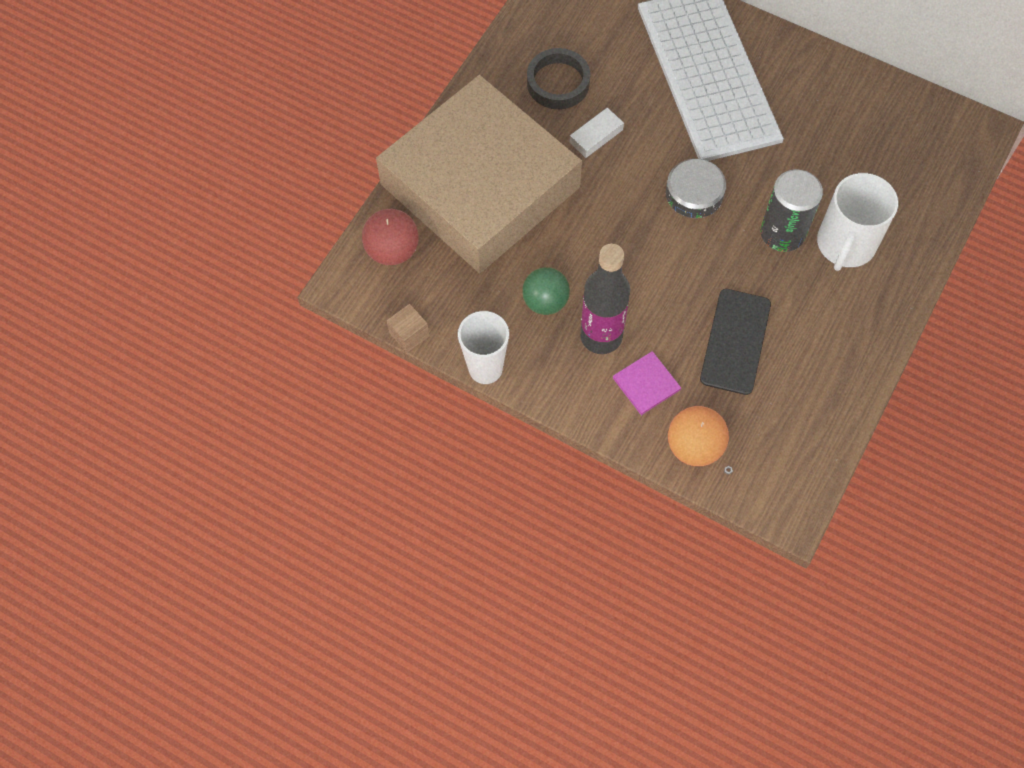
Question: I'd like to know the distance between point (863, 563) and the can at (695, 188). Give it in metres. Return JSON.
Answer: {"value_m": 1.02}

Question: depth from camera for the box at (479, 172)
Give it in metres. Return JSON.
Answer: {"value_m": 1.83}

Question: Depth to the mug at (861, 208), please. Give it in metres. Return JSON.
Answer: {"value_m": 1.85}

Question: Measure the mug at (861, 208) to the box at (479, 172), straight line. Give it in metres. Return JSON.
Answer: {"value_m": 0.55}

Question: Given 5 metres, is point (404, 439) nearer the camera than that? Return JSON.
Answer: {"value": true}

